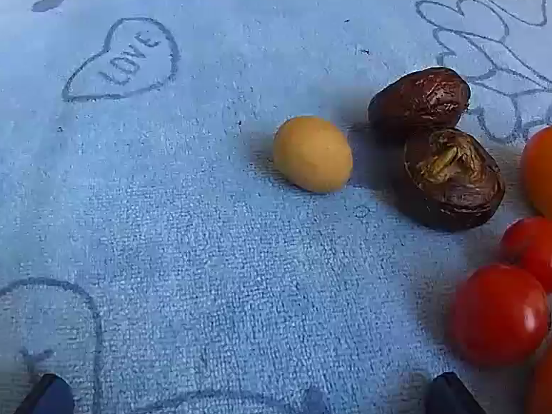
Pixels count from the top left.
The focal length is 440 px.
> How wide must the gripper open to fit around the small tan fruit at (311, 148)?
~28 millimetres
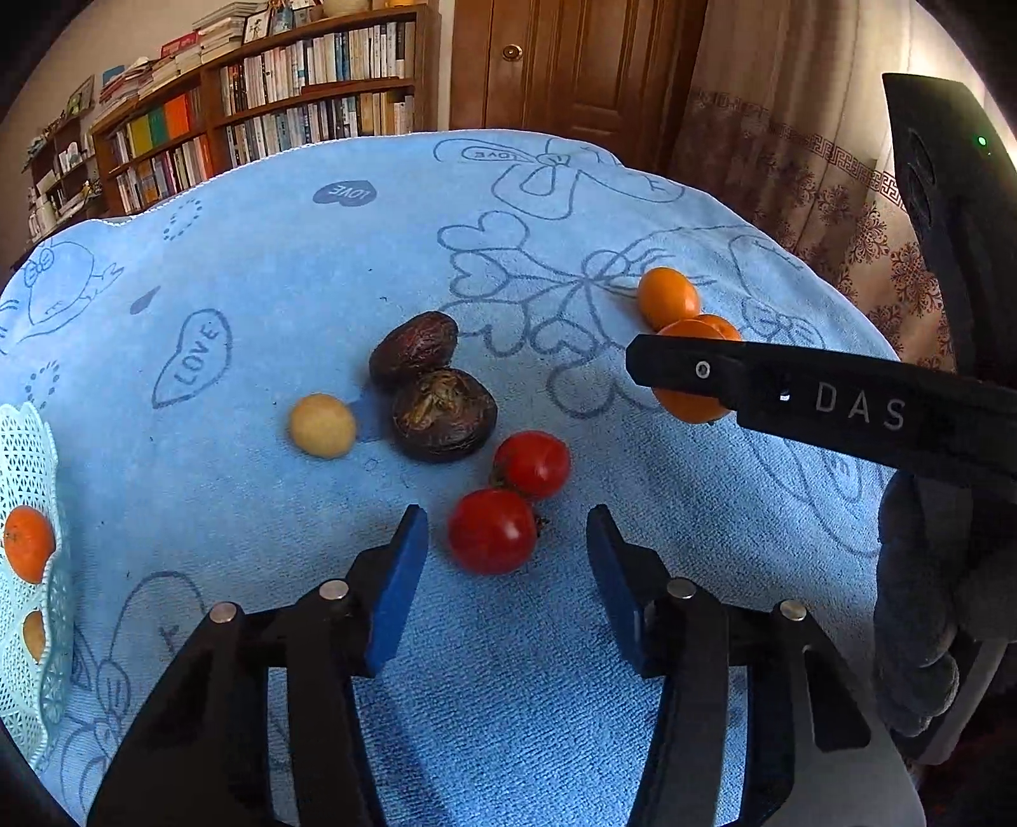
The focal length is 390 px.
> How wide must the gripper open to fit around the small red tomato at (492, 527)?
~28 millimetres
